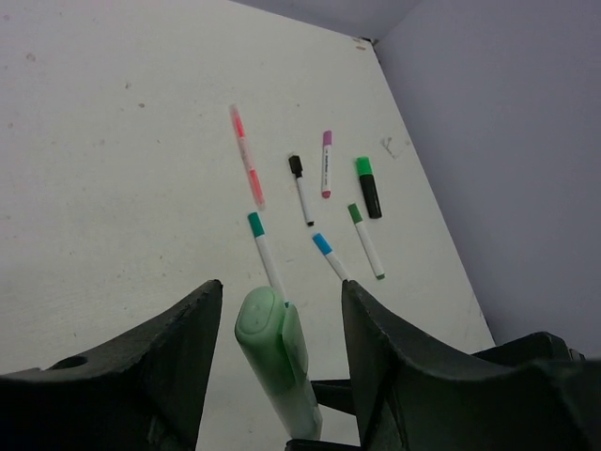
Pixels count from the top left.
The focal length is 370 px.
The pink pen at (247, 160) and the spot at (297, 162): distance? No need to be exact. Say it as you would aloud.
seventy-eight millimetres

Checking: how far is the pink pen at (247, 160) from my camera right now? No need to be exact. Say it as you would aloud.
four hundred seventy-nine millimetres

Depth reading at the pale green cap at (266, 324)? No need to be exact. Say it as you would aloud.
one hundred twenty-two millimetres

How far away does the spot at (69, 258) sit from the point where this was shot? No need to be exact. Say it as you would aloud.
three hundred twenty-six millimetres

Tell me which of the spot at (224, 178) and the spot at (370, 344) is more distant from the lens.
the spot at (224, 178)

Need the camera-distance difference: the spot at (457, 228) minus the spot at (20, 224). No need to be exact. Say it as you would aloud.
four hundred forty-six millimetres

Between the spot at (17, 292) and the spot at (297, 162), which is at greater depth?
the spot at (297, 162)

Find the real distance, not the image one, between the spot at (457, 228) and the pale green cap at (266, 324). No need to be exact. Say it as you would aloud.
seven hundred eighteen millimetres

